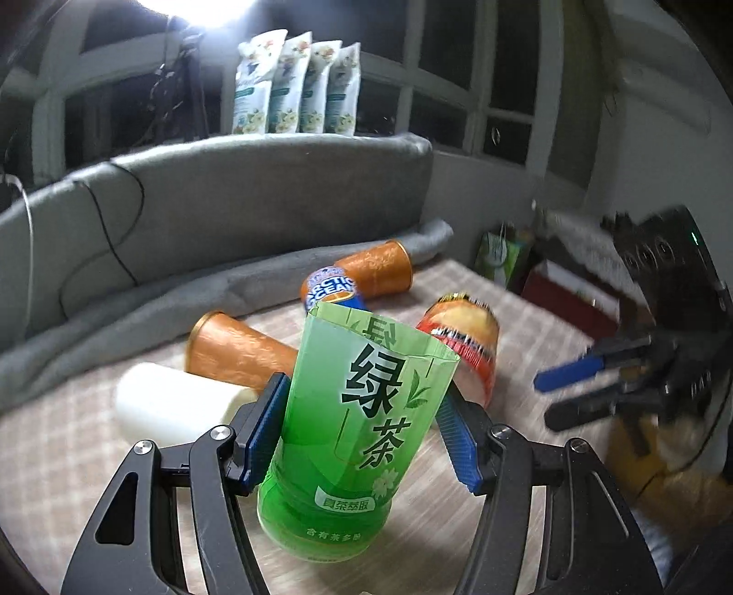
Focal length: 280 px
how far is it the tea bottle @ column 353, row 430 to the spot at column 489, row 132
211.6 centimeters
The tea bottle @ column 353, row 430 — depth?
7.9 centimeters
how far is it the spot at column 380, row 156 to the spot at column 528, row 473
41.7 centimeters
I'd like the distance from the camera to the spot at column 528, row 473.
5.4 centimeters
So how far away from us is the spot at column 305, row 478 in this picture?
8.5 centimeters
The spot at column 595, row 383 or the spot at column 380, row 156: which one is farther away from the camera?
the spot at column 380, row 156
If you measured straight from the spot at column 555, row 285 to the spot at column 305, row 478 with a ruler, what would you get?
75.2 centimeters
